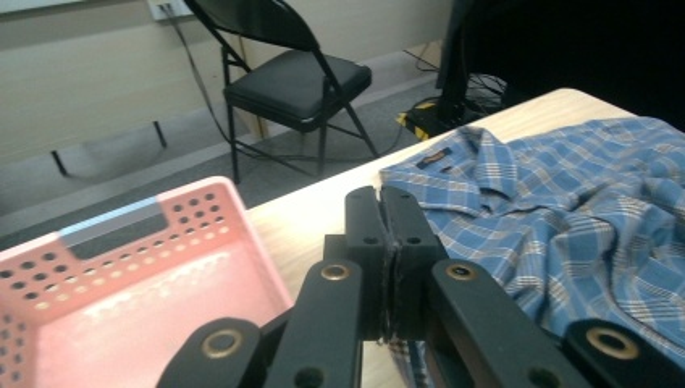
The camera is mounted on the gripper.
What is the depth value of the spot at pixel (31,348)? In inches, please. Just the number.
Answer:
11.6
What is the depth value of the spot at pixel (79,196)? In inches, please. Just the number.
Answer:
54.8
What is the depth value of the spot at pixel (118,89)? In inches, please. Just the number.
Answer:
46.2
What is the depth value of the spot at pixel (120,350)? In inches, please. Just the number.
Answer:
11.7
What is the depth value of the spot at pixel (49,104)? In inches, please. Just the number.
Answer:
43.5
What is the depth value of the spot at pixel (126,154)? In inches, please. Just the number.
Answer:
62.1
